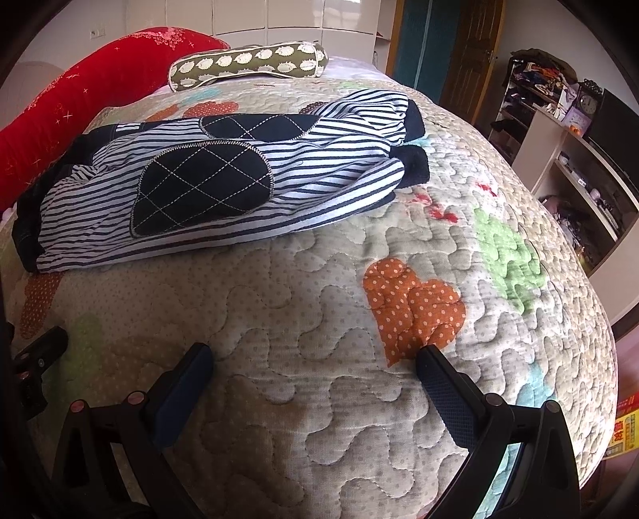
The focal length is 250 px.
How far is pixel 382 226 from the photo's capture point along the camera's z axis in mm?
150

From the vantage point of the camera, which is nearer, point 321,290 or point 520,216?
point 321,290

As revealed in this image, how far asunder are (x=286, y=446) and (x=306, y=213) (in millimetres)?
113

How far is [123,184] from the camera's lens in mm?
140

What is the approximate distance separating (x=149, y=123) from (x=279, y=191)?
249 millimetres

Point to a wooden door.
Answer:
(471, 52)

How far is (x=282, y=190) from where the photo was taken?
160 millimetres

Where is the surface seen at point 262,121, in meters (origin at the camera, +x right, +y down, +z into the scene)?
(-0.043, -0.124, 0.168)

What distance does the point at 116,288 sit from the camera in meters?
0.11

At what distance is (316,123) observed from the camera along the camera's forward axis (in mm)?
169

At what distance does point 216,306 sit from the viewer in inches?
4.49

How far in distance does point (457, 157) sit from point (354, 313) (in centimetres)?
22.3

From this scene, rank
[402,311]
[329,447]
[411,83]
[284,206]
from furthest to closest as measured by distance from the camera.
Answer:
1. [411,83]
2. [284,206]
3. [402,311]
4. [329,447]

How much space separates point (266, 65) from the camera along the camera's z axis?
41.4 centimetres

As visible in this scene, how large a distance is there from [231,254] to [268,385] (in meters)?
0.07

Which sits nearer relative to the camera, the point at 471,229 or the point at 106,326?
the point at 106,326

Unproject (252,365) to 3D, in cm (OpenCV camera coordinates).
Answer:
(-2.7, 3.9, 9.9)

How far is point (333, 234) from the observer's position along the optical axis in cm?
14.3
